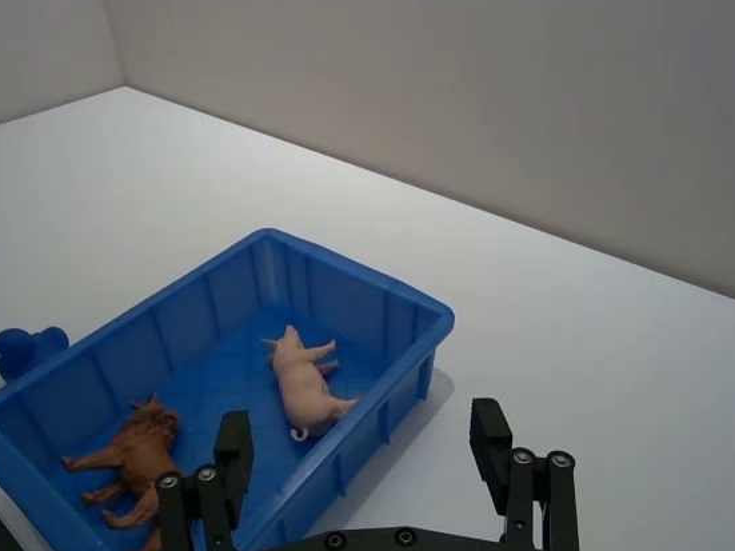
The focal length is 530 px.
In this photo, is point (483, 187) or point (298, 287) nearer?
point (298, 287)

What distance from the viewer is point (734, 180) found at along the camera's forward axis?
0.43 m

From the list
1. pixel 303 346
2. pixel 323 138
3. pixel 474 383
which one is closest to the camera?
pixel 474 383

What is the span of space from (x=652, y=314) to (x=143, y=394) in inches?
16.16

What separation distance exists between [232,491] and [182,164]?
1.948 feet

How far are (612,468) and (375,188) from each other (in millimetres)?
387

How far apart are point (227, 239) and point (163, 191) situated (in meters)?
0.14

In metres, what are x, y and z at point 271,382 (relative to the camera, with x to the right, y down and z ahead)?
(-0.071, 0.079, 0.385)

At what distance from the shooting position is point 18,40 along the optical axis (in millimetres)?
751

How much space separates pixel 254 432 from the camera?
0.35 m

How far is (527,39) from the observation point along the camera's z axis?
0.47 metres

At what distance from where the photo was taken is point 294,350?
1.231 ft

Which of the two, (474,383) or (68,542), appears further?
(474,383)

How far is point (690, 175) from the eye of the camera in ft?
1.47

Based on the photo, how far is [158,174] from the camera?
64.7 cm

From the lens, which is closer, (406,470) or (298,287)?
(406,470)

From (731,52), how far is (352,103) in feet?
1.22

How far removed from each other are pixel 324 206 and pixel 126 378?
0.993ft

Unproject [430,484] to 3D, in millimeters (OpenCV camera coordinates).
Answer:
(39, 131, 327)

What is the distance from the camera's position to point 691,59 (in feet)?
1.34

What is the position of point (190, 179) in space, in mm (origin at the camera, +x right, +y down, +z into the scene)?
(-218, -118, 639)

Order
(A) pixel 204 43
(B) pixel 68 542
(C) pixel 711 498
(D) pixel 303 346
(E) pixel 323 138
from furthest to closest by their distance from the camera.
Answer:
(A) pixel 204 43, (E) pixel 323 138, (D) pixel 303 346, (C) pixel 711 498, (B) pixel 68 542

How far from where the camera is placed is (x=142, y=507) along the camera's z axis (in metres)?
0.28
